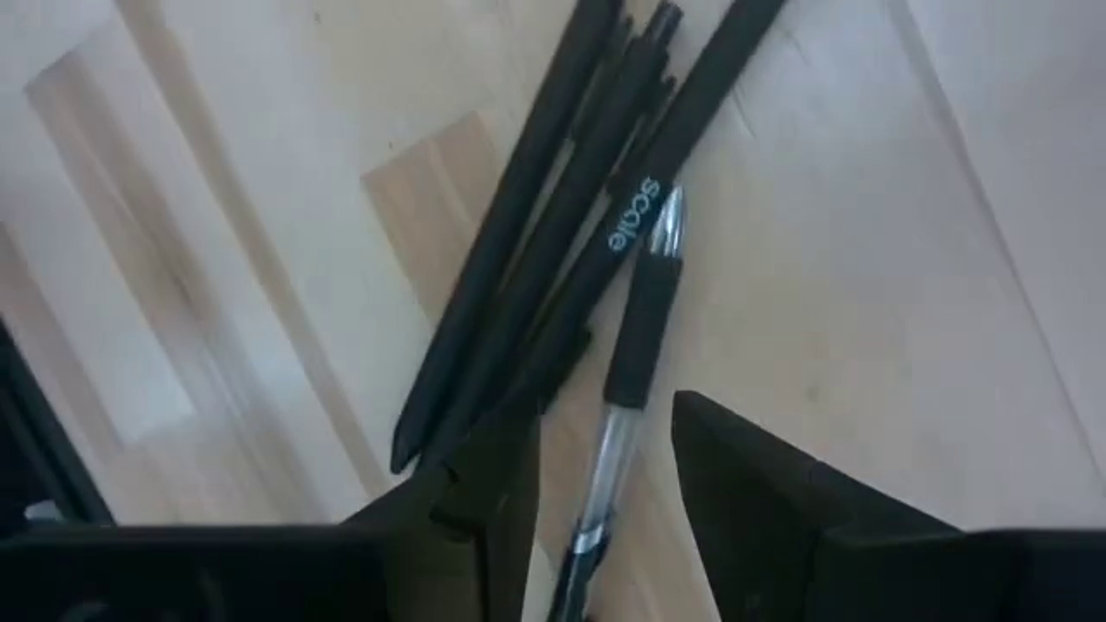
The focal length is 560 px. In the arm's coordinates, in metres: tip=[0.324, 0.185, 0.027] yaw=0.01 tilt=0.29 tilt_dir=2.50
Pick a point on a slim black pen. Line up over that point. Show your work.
Slim black pen: at (659, 266)
Spot straight below the gripper: (627, 366)
Error right in the image ≈ 0.007 m
Error up in the image ≈ 0.025 m
Image right, in the arm's axes = (cos(yaw), sin(yaw)) = (cos(0.01), sin(0.01)) = (1.000, 0.010)
Image up, in the arm's axes = (-sin(yaw), cos(yaw)) = (-0.010, 1.000)
Move = error right × image right + error up × image up = 0.007 × (1.000, 0.010) + 0.025 × (-0.010, 1.000) = (0.007, 0.025) m
New position = tip + move = (0.324, 0.185) + (0.007, 0.025) = (0.331, 0.210) m
Distance to move = √(0.007² + 0.025²) = 0.026 m
Lined up before the move (within 0.02 m)? 0.026 ≥ 0.02, so no
